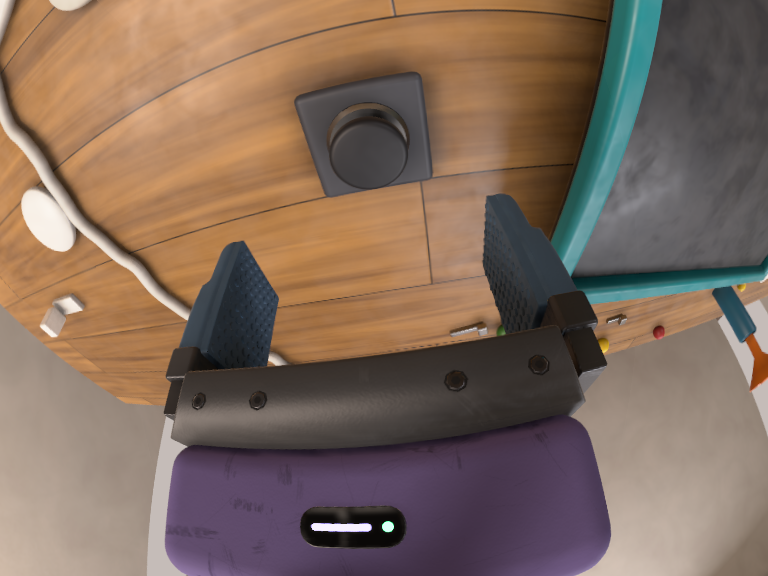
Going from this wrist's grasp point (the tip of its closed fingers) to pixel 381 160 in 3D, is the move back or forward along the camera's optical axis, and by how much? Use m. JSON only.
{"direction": "forward", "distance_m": 0.068}

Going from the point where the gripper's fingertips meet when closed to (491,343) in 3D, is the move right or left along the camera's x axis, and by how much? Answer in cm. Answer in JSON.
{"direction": "right", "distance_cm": 2.9}

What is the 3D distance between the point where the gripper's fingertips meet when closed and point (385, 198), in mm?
166

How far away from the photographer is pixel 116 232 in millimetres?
277

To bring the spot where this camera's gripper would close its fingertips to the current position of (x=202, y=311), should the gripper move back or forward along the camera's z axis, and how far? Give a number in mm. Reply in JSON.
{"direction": "back", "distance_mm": 34}

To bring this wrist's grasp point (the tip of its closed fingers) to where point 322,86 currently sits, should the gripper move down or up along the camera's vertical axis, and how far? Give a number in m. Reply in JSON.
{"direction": "up", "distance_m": 0.133}

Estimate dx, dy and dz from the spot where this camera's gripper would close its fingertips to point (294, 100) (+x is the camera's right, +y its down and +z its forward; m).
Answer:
(-0.056, -0.114, 0.061)

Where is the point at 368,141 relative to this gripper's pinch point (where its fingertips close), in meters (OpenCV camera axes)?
(-0.003, -0.076, 0.057)

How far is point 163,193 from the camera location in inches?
9.96

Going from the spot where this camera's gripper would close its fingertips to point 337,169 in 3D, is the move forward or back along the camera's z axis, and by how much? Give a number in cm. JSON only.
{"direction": "forward", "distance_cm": 7.1}

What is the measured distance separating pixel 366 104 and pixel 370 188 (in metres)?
0.059

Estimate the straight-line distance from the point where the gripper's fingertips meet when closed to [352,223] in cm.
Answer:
18.0

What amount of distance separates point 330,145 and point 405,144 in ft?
0.157

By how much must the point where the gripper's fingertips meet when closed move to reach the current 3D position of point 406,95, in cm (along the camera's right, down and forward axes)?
(2.1, -11.5, 6.1)

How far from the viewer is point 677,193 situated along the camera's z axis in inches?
8.40

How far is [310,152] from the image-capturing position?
0.222 meters

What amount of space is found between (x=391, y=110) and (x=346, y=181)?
59 millimetres

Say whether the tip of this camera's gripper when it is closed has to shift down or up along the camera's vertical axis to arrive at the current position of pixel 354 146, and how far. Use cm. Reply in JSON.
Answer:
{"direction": "up", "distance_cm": 7.4}

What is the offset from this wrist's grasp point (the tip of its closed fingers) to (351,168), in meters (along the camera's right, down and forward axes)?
(-0.015, -0.063, 0.071)

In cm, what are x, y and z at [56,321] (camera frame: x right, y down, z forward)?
(-54.0, 5.5, 33.5)
